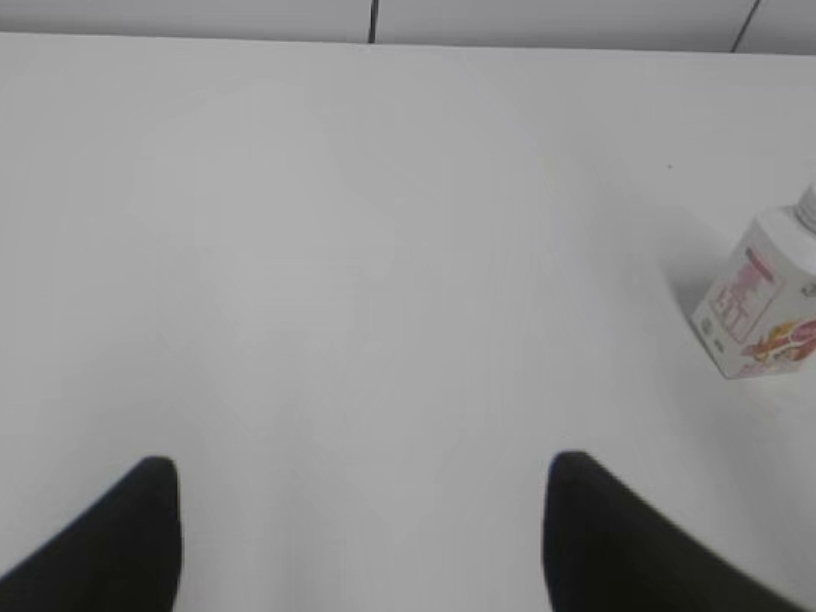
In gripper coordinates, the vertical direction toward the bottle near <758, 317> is down.
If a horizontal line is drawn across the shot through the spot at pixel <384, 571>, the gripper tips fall above it.
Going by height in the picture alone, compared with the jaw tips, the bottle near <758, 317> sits higher.
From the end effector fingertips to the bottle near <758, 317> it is 328 mm.
